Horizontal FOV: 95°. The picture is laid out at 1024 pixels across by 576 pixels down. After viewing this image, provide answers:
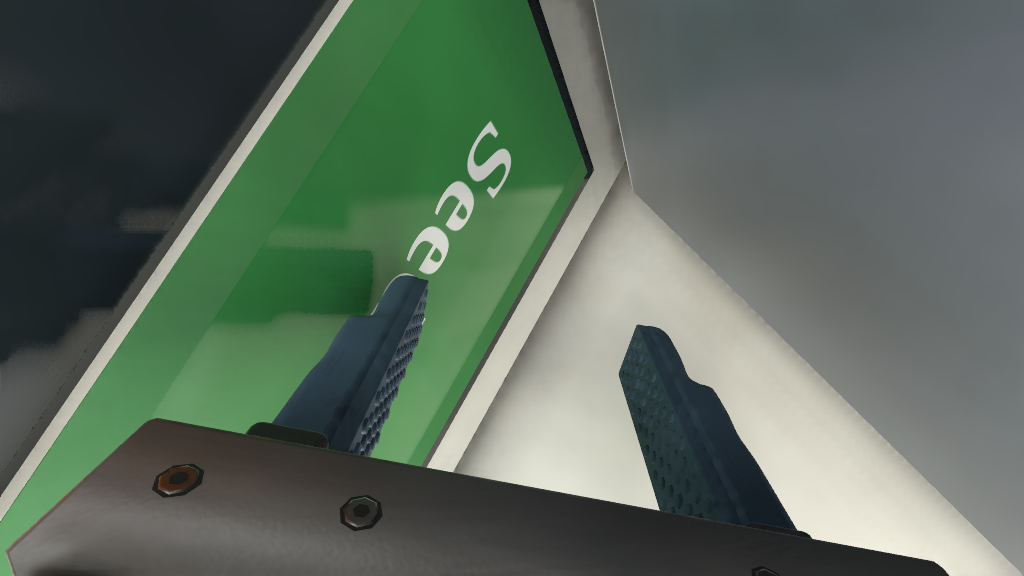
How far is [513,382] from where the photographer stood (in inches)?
12.40

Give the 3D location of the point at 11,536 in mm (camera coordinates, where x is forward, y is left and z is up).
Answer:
(91, 96, -48)

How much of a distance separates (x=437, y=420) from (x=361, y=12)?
0.164 m

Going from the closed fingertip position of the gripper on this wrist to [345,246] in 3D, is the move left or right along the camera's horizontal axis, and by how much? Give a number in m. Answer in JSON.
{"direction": "left", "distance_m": 0.051}

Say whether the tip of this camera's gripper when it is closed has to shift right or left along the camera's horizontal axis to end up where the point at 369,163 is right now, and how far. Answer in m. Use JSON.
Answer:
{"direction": "left", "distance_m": 0.043}

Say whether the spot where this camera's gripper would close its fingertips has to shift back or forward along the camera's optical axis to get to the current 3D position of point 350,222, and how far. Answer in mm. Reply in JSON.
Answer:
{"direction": "back", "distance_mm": 23}

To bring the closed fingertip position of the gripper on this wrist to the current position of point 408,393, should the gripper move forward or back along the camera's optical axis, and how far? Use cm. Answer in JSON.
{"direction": "forward", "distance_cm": 3.5}

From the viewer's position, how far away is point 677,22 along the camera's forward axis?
13.2cm

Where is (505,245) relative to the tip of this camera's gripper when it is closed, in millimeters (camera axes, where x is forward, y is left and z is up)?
(51, 8, 31)

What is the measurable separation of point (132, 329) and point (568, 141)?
17.2 cm

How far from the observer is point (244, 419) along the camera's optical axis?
12.6cm

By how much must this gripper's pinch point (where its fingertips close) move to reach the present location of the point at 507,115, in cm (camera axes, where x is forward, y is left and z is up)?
(1.5, 0.7, 7.4)

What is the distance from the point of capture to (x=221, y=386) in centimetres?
11.6

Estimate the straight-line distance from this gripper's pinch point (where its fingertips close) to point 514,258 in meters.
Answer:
0.068

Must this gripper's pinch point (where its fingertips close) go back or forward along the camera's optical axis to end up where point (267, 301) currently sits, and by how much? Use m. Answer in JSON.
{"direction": "back", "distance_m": 0.035}

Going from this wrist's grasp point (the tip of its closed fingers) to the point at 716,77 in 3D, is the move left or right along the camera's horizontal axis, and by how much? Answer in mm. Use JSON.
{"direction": "right", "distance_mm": 53}

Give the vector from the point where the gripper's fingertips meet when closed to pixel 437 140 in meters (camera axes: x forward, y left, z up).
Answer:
(-0.009, 0.027, 0.058)

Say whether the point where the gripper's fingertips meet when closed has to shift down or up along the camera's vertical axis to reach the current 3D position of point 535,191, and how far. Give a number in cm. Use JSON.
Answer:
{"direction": "up", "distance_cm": 5.5}

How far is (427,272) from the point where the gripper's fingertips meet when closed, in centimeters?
4.1

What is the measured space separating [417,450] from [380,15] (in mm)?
170
